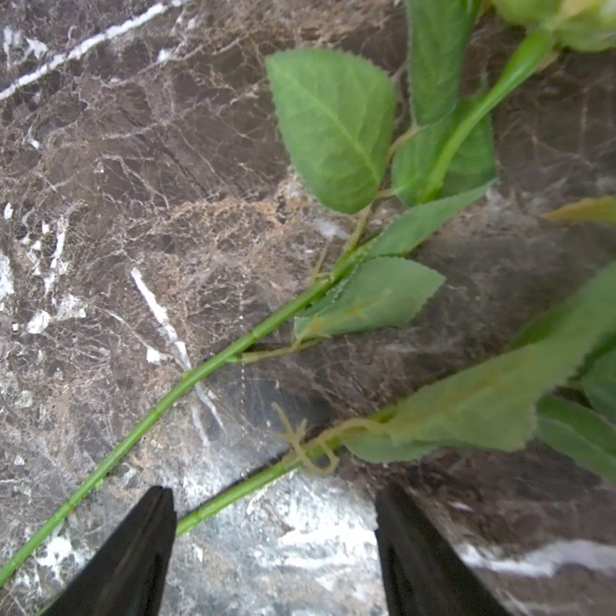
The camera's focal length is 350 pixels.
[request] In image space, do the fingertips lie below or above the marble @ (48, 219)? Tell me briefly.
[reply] In the picture, the fingertips are below the marble @ (48, 219).
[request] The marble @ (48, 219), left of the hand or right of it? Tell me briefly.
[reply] From what I can see, left.
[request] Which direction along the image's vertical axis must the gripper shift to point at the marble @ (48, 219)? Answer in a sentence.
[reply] Move the hand up.
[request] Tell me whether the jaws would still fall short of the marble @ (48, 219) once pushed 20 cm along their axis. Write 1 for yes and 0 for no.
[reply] 0
